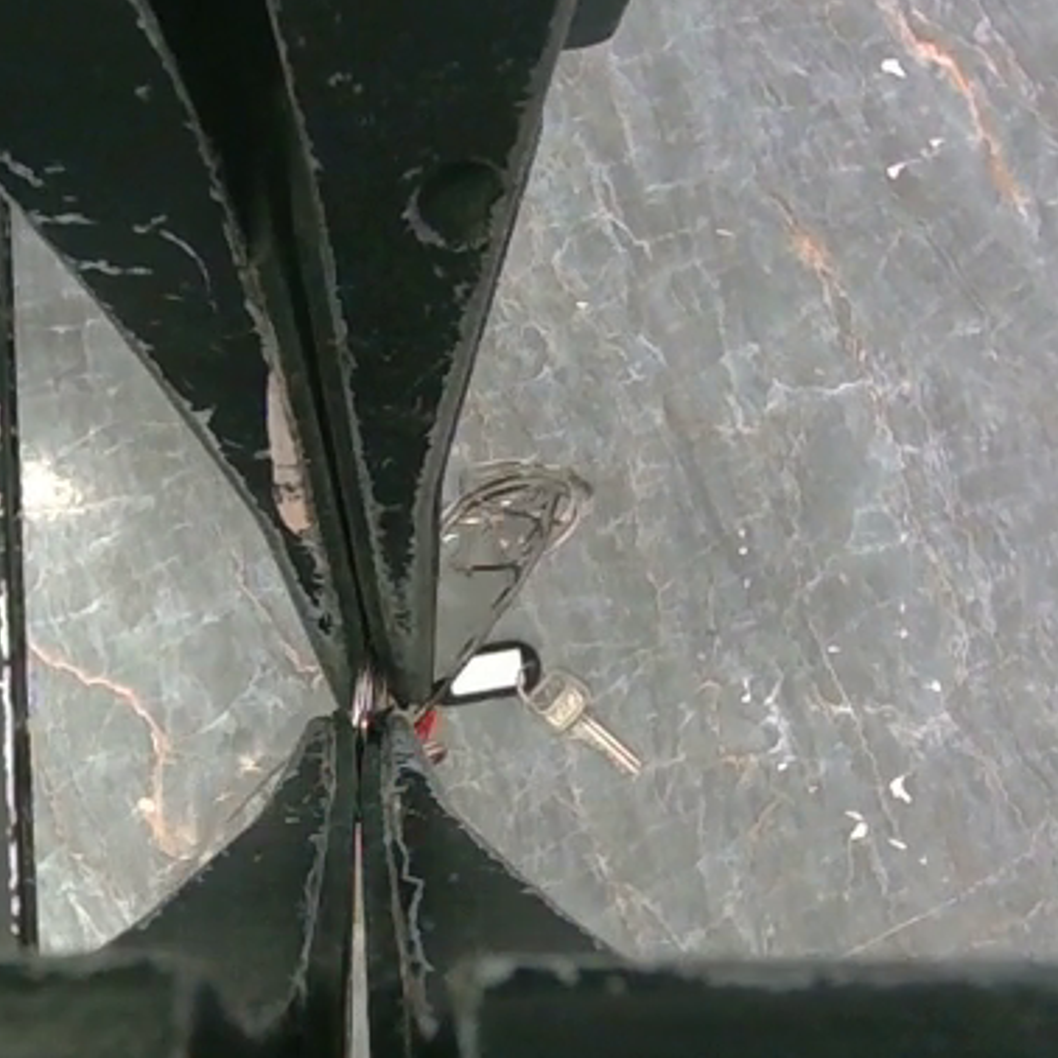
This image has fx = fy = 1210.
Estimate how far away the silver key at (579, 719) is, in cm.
48.6
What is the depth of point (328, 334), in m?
0.11
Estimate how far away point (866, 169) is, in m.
0.52
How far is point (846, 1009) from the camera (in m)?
0.03
